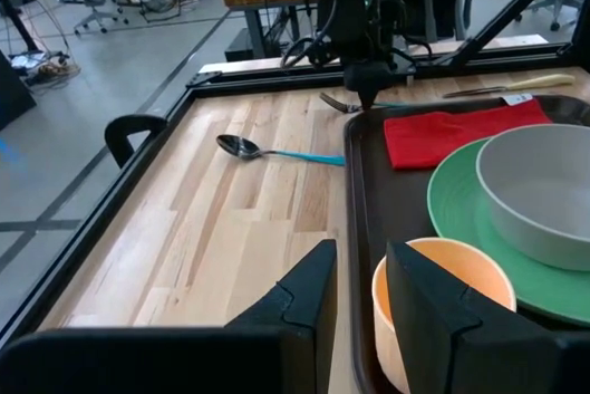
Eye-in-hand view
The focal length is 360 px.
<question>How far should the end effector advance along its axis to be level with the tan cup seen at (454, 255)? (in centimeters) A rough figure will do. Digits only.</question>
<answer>13</answer>
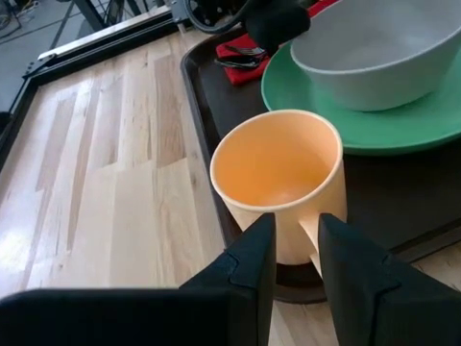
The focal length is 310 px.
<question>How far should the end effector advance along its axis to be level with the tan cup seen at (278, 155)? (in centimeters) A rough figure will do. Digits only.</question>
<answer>14</answer>
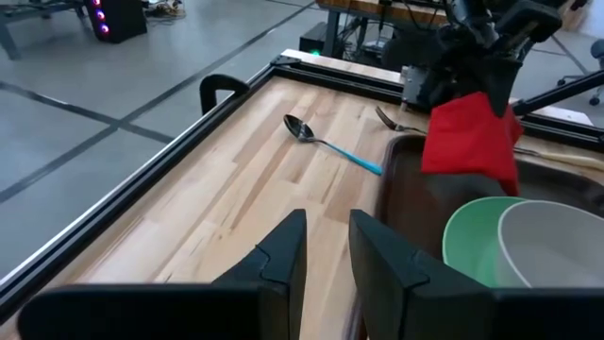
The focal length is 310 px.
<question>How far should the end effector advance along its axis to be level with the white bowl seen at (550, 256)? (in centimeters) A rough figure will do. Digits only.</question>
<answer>22</answer>
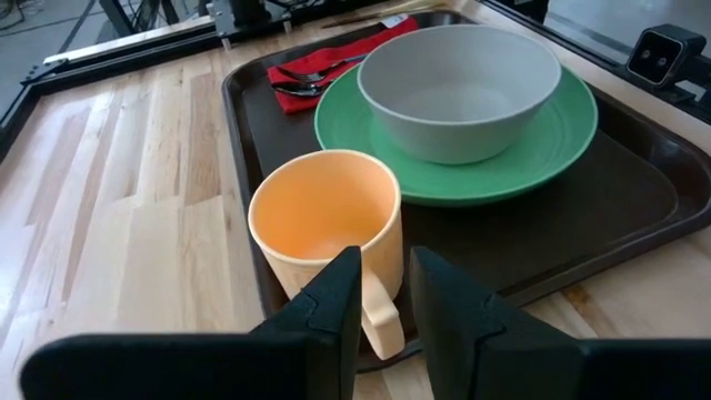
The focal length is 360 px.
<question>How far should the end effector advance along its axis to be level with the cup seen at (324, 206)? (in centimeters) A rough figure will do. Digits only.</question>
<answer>14</answer>
